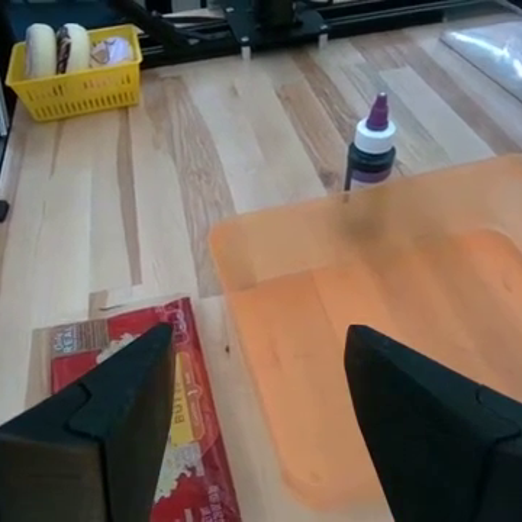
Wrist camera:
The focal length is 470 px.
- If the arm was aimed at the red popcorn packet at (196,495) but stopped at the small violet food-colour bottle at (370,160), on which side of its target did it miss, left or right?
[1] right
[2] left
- [1]
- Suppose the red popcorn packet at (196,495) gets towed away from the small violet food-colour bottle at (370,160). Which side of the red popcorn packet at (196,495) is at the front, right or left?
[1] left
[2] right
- [1]
